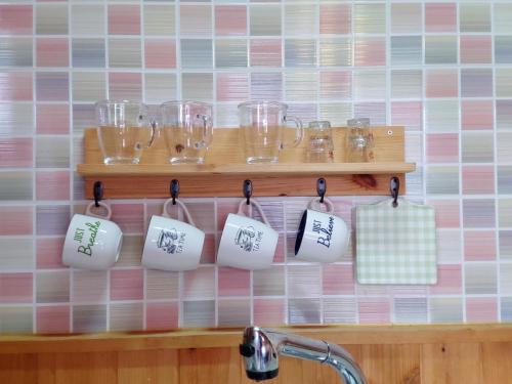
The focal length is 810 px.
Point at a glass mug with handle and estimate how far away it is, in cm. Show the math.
Pixel: (124, 130)
Opposite edges: (119, 100), (129, 163)
Size in the image = √((129 - 119)² + (163 - 100)²) = 64 px
True size ≈ 8.9 cm
Distance from the camera = focal length × true size / size in the image = 810 × 8.9 / 64 = 112.6 cm
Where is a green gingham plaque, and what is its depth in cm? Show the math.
Pixel: (395, 243)
Opposite edges: (374, 204), (418, 283)
Size in the image = √((418 - 374)² + (283 - 204)²) = 90 px
True size ≈ 13.6 cm
Distance from the camera = focal length × true size / size in the image = 810 × 13.6 / 90 = 122.4 cm
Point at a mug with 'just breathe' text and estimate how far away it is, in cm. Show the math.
Pixel: (92, 240)
Opposite edges: (80, 267), (108, 206)
Size in the image = √((108 - 80)² + (267 - 206)²) = 67 px
True size ≈ 9.6 cm
Distance from the camera = focal length × true size / size in the image = 810 × 9.6 / 67 = 116.1 cm
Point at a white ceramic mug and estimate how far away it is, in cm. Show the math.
Pixel: (172, 242)
Opposite edges: (165, 269), (182, 203)
Size in the image = √((182 - 165)² + (269 - 203)²) = 68 px
True size ≈ 9.8 cm
Distance from the camera = focal length × true size / size in the image = 810 × 9.8 / 68 = 116.7 cm
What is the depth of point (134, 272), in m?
1.203
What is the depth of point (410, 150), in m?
1.226
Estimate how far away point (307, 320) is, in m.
1.215
